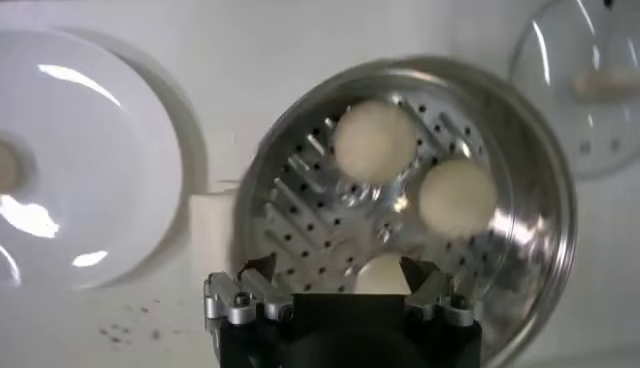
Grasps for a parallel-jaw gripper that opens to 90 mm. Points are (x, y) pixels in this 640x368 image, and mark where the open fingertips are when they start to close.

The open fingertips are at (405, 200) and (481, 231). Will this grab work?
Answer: Yes

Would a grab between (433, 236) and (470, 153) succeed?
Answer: Yes

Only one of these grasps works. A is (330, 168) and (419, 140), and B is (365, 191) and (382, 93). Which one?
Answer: A

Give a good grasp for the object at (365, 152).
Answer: [[338, 178], [409, 110]]

